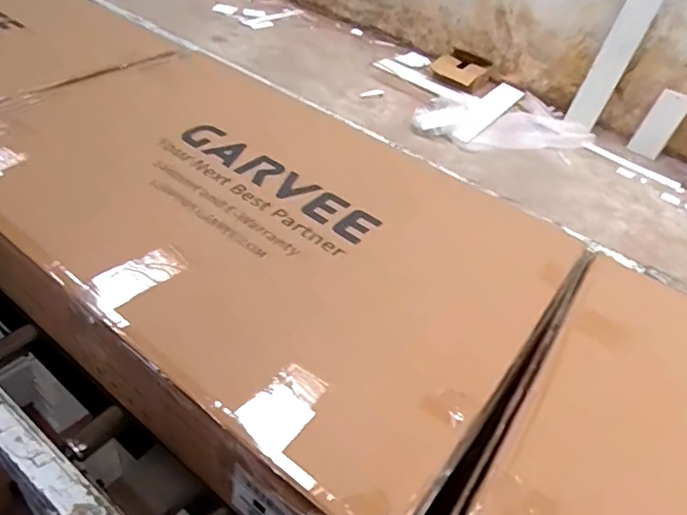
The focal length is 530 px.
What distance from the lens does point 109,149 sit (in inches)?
40.76

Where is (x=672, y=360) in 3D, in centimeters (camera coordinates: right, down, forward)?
(40.4, 12.9, 68.0)

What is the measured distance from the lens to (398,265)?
73.0cm

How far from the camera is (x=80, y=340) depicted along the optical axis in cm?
66.6

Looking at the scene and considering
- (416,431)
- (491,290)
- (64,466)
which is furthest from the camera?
(491,290)

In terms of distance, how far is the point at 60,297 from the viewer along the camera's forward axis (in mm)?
662

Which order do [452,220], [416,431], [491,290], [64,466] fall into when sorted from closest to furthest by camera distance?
[416,431]
[64,466]
[491,290]
[452,220]

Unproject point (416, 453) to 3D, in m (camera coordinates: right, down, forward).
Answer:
(0.072, 0.196, 0.528)

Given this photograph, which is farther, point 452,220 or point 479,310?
point 452,220

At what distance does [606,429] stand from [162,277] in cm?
54.9

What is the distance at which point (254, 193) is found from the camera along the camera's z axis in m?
0.807

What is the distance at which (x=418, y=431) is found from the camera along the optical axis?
1.792ft

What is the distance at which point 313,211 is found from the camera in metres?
0.804

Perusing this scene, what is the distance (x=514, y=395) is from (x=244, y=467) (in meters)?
0.319

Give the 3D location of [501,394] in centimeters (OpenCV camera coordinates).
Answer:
(18.2, 15.9, 62.4)

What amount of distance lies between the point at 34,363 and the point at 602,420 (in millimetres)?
1248

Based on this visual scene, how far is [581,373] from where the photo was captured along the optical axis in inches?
25.42

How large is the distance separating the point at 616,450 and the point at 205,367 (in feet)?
1.534

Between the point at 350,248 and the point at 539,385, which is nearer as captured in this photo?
the point at 539,385

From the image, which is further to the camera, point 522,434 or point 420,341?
point 420,341

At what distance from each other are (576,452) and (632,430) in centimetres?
8.1

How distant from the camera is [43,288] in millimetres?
653

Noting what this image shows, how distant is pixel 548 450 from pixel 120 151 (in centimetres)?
92.4
